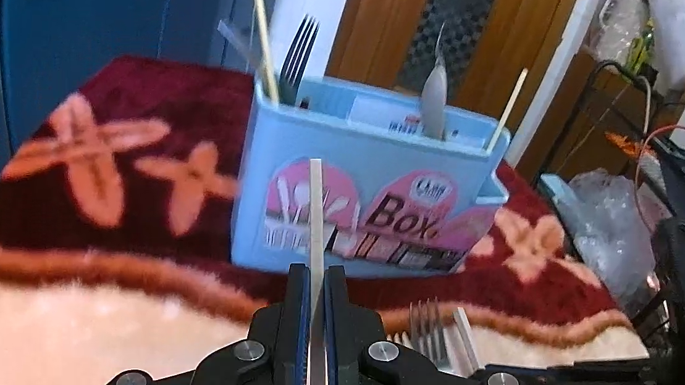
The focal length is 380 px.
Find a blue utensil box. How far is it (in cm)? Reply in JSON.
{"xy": [409, 201], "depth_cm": 22.8}
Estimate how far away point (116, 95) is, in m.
0.36
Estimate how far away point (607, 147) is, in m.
0.67
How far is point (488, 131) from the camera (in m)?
0.28
